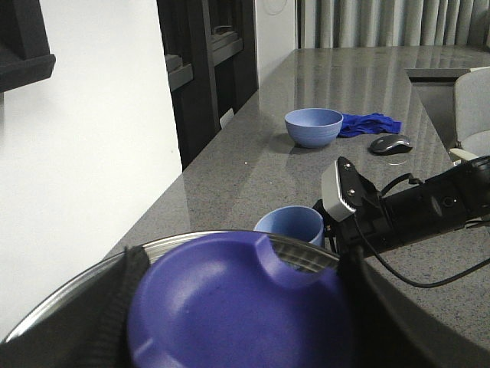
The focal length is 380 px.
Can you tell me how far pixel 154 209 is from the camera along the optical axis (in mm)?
708

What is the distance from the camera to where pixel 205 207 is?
2.333 ft

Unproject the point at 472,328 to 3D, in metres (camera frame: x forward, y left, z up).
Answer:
(0.450, -0.269, -0.189)

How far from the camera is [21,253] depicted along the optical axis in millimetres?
437

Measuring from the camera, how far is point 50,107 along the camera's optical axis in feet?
1.526

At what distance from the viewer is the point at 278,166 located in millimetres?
856

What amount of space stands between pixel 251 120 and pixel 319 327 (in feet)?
3.537

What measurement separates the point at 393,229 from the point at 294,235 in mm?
124

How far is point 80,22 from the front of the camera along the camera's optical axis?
1.642 feet

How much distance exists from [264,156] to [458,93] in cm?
87.8

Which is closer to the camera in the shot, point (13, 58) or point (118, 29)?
point (13, 58)

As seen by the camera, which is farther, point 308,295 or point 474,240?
point 474,240

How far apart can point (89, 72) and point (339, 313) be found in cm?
52.7

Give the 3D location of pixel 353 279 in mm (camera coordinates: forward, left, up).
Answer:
(91, -26, -26)

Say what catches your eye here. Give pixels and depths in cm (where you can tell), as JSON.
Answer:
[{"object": "blue cloth", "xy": [371, 123], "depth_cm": 101.0}, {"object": "light blue cup", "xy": [287, 225], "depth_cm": 48.4}, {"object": "computer mouse", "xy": [389, 143], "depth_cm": 87.6}, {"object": "blue-purple lid knob", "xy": [230, 300], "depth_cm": 9.2}, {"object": "blue bowl", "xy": [314, 127]}]

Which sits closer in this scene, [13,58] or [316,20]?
[13,58]

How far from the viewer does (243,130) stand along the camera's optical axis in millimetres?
1070

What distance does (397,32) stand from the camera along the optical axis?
2.219 meters
